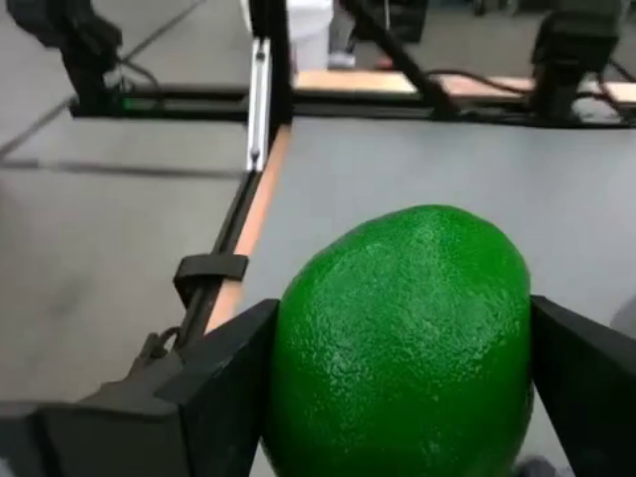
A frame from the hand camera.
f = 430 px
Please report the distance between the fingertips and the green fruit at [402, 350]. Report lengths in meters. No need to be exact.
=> 0.03 meters.
